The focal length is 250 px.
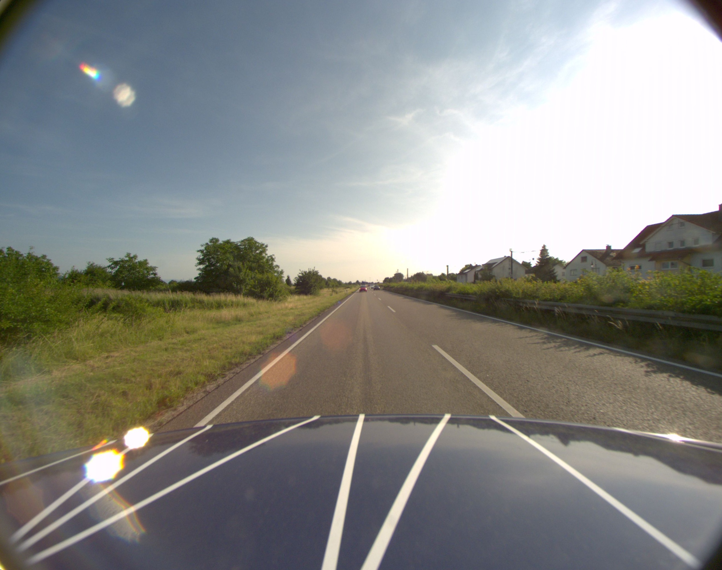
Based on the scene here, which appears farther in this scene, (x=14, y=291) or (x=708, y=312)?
(x=14, y=291)

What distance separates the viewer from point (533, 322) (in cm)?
885

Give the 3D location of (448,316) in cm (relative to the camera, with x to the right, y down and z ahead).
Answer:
(421, 140, 1241)

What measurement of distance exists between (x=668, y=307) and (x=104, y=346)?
14.4 m

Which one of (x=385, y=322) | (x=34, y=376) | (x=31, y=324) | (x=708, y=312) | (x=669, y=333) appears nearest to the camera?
(x=708, y=312)

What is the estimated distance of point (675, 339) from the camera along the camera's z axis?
5359 millimetres

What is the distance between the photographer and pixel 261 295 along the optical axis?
30.5m

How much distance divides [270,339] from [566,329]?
9081 millimetres

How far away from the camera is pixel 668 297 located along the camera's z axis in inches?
254

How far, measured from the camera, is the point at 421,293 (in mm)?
28165

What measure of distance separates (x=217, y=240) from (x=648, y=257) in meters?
63.0

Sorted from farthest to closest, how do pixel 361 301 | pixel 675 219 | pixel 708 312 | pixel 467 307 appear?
1. pixel 675 219
2. pixel 361 301
3. pixel 467 307
4. pixel 708 312

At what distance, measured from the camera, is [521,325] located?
9.50 m

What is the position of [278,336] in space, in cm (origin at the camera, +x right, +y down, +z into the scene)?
(-282, 164, 855)

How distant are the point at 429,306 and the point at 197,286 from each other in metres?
34.2

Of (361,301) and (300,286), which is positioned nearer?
(361,301)

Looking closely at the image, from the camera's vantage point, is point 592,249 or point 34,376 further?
point 592,249

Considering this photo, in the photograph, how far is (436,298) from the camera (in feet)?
72.2

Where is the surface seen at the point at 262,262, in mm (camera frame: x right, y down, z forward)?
(-15906, -4027, 40375)

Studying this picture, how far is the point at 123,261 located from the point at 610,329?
49.7m

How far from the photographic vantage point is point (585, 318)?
289 inches

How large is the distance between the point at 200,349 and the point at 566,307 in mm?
10828

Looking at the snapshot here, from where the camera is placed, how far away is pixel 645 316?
576cm
